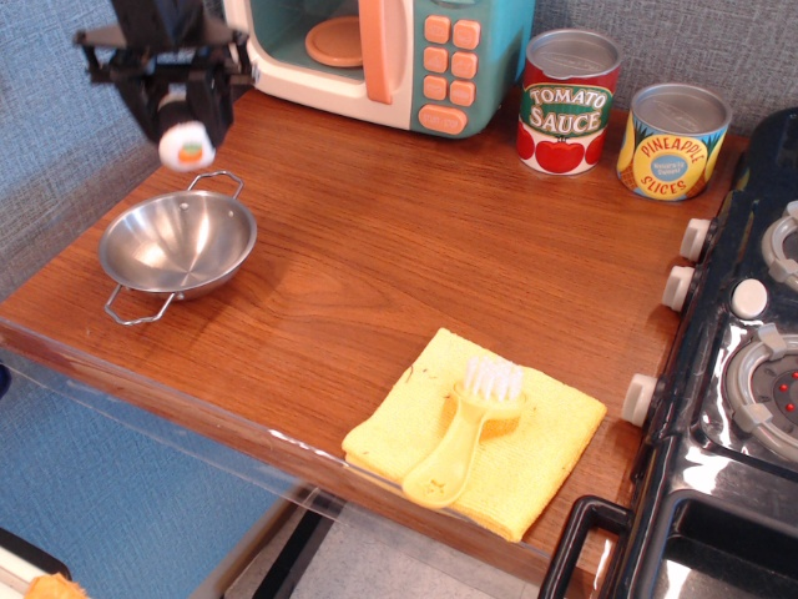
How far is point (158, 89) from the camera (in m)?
0.446
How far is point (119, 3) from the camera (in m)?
0.386
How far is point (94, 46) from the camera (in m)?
0.414
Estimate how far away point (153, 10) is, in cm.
38.6
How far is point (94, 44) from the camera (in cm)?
41.3
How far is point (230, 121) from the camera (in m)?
0.456
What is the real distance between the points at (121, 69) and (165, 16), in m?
0.048
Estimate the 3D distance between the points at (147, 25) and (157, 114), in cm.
6.3
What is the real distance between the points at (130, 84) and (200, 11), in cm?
5.6
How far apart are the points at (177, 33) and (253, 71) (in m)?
0.043
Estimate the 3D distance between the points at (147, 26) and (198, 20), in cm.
3.2
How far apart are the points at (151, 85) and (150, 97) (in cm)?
0.7
